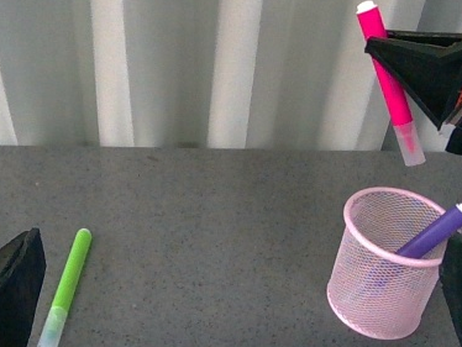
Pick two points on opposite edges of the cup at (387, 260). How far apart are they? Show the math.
Real size ≈ 12.5 cm
Edge pixels: (371, 336), (402, 191)
Apparent size = √((402 − 371)² + (336 − 191)²) = 148 px
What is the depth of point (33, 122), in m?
0.643
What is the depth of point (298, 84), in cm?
66.0
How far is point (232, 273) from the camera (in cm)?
46.7
